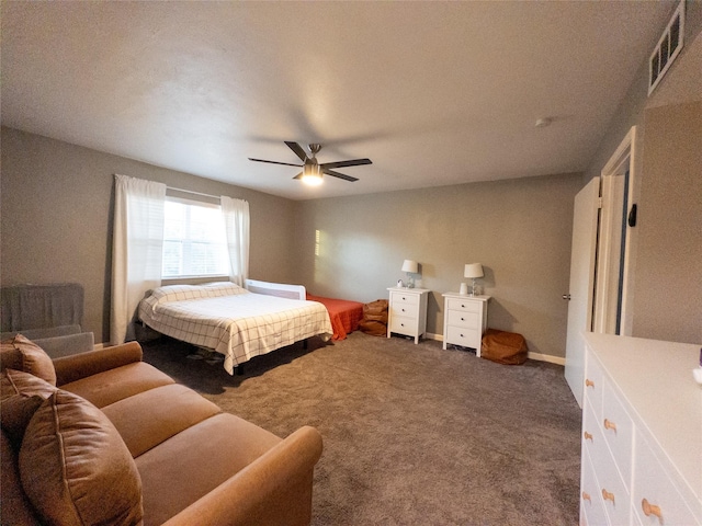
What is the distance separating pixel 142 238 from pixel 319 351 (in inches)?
107

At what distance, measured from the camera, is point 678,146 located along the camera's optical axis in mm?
1346

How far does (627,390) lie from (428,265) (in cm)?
359

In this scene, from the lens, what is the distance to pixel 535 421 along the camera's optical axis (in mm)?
2156

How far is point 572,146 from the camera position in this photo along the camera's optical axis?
8.56 feet

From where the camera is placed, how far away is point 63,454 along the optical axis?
0.67 m

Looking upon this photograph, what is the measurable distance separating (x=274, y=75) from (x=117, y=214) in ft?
9.52

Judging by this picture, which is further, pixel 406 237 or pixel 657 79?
pixel 406 237

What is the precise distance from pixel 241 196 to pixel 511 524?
4.99m

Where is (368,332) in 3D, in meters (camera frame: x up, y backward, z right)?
(-1.11, -4.43, 0.27)

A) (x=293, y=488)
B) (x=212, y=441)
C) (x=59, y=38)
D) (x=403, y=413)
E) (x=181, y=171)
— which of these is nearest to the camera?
(x=293, y=488)

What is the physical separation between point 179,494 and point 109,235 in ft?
11.8

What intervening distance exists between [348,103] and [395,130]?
593 mm

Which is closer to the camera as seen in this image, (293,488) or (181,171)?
(293,488)

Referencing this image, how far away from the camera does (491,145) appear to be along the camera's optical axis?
267 cm

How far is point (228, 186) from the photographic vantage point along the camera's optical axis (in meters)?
4.60

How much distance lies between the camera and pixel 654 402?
76 cm

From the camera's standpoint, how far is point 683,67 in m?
1.13

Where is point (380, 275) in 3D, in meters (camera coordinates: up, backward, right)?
(-0.22, -4.84, 0.51)

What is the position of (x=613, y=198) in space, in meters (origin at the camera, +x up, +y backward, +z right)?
(0.51, -2.20, 2.09)

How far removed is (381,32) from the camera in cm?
138

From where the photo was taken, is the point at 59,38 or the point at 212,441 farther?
the point at 59,38

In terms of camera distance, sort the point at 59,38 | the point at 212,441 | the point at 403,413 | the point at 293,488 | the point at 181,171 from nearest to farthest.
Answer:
the point at 293,488 < the point at 212,441 < the point at 59,38 < the point at 403,413 < the point at 181,171
